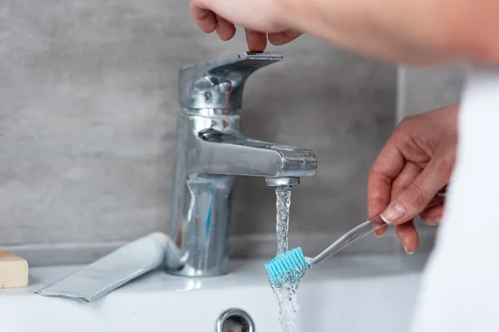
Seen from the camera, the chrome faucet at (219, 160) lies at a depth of 0.753 meters.
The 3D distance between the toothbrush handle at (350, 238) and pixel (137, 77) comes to 0.205 meters.
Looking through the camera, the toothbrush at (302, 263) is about 0.717 meters away.
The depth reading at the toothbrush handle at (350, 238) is 0.765 meters.
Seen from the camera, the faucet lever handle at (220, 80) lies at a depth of 0.761 meters.
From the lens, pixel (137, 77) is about 0.826 meters away.
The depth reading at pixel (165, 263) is 0.809 meters.
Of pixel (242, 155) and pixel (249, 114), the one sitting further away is pixel (249, 114).
